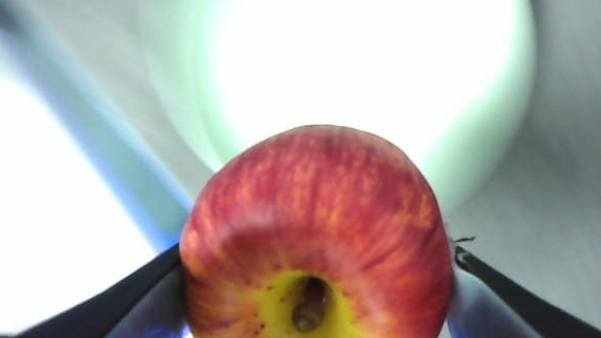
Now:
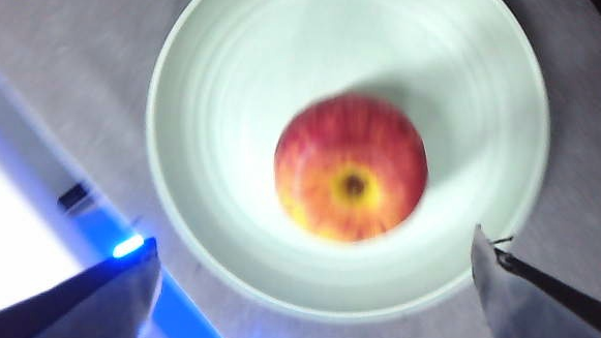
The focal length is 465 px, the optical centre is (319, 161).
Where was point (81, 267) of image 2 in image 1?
[126, 215]
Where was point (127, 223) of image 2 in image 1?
[162, 166]
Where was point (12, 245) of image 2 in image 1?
[71, 200]
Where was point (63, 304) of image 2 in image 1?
on the gripper
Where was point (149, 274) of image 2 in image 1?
on the gripper
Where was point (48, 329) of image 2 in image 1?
on the gripper
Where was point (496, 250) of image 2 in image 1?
on the gripper
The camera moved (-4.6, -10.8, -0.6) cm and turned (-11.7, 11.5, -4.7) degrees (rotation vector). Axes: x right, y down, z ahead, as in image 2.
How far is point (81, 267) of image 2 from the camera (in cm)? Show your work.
Match in image 1: (126, 215)
Lens distortion: small
Without the rotation = (126, 215) rotated by (11.7, -11.5, 4.7) degrees = (4, 98)
Disparity in y = 98 - 267 = -169 px
Pixels from centre = 98 - 161 = -63 px
Depth = (focal length * move down - pixels from centre * move ahead) / disparity = (465 * (-10.8) - (-63) * (-0.6)) / (-169) = (-5022 - 37.8) / (-169) = -5059.8 / (-169) = 29.9 cm
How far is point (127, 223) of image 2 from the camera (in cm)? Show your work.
Match in image 1: (162, 166)
Lens distortion: small
Without the rotation = (162, 166) rotated by (11.7, -11.5, 4.7) degrees = (48, 47)
Disparity in y = 47 - 223 = -176 px
Pixels from centre = 47 - 161 = -114 px
Depth = (focal length * move down - pixels from centre * move ahead) / disparity = (465 * (-10.8) - (-114) * (-0.6)) / (-176) = (-5022 - 68.4) / (-176) = -5090.4 / (-176) = 28.9 cm
